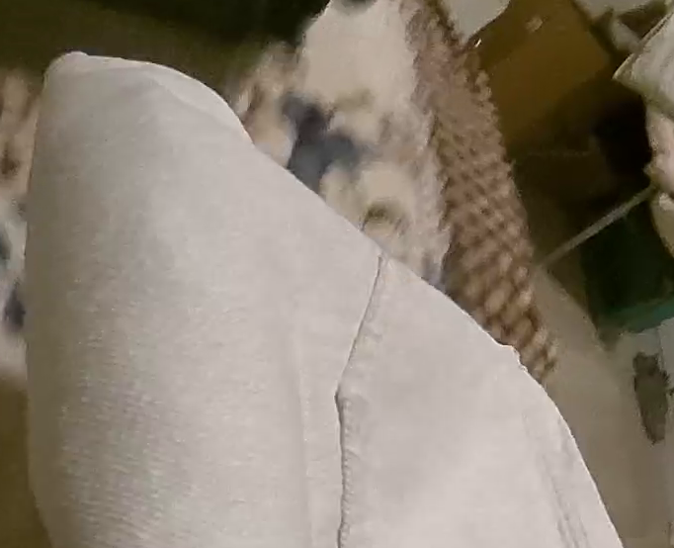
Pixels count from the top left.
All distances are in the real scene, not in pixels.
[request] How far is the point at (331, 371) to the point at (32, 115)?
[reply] roughly 0.258 meters
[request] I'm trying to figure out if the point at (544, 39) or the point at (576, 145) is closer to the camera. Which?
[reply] the point at (544, 39)
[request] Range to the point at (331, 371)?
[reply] roughly 0.200 meters
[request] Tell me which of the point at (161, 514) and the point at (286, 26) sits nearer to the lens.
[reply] the point at (161, 514)
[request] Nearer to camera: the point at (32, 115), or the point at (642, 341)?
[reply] the point at (32, 115)
